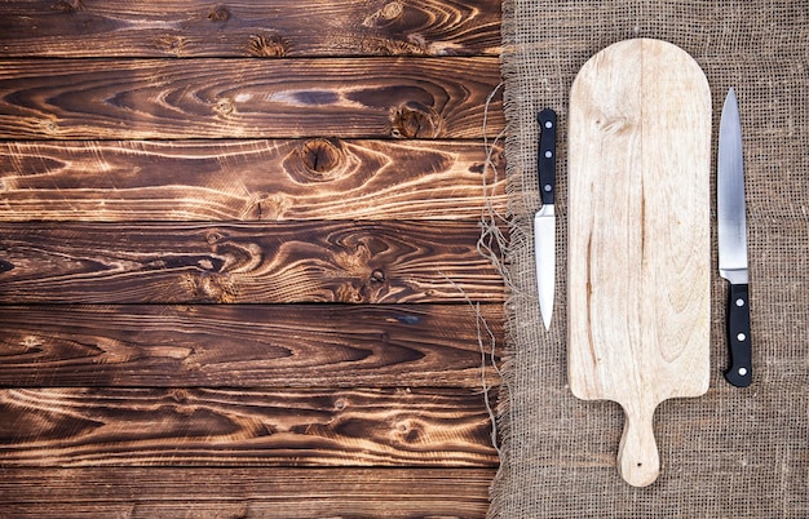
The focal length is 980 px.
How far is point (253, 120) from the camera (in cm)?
113.3
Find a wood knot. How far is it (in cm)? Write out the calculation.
Pixel: (415, 122)
Opposite edges: (390, 120), (440, 123)
Size in pixels = sqrt((440 - 390)^2 + (123 - 120)^2) = 50 px
Actual size ≈ 5.6 cm
Depth = focal length * actual size / size in pixels = 980 * 5.6 / 50 = 109.8 cm
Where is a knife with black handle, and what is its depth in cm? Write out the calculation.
Pixel: (734, 240)
Opposite edges: (729, 91), (739, 385)
Size in pixels = sqrt((739 - 729)^2 + (385 - 91)^2) = 294 px
Actual size ≈ 32.6 cm
Depth = focal length * actual size / size in pixels = 980 * 32.6 / 294 = 108.7 cm
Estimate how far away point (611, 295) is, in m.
1.091
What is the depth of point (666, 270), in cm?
108.7
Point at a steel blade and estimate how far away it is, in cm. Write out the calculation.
Pixel: (546, 260)
Opposite edges: (546, 204), (546, 328)
Size in pixels = 328 - 204 = 124 px
Actual size ≈ 13.8 cm
Depth = focal length * actual size / size in pixels = 980 * 13.8 / 124 = 109.1 cm
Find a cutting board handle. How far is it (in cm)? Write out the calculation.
Pixel: (639, 449)
Opposite edges: (637, 411), (640, 486)
Size in pixels = sqrt((640 - 637)^2 + (486 - 411)^2) = 75 px
Actual size ≈ 8.3 cm
Depth = focal length * actual size / size in pixels = 980 * 8.3 / 75 = 108.5 cm
